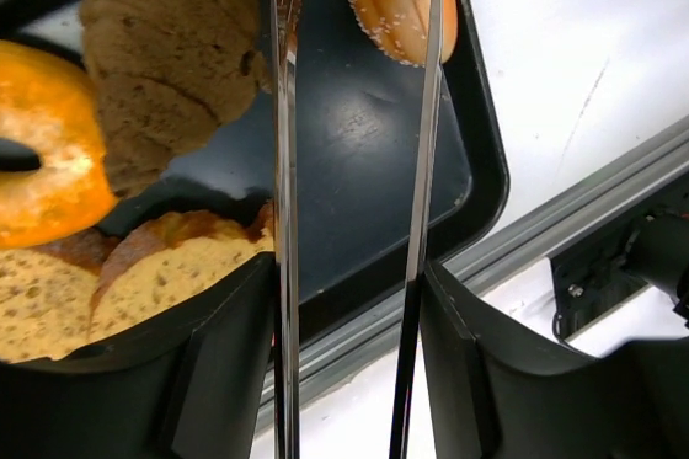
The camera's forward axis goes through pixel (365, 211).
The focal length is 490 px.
Q: What are the components, in inches, of the vector that starts at the fingertips and ends at the bagel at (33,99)? Use camera axes x right, y down, z forward.
A: (-4.8, -2.4, 1.4)
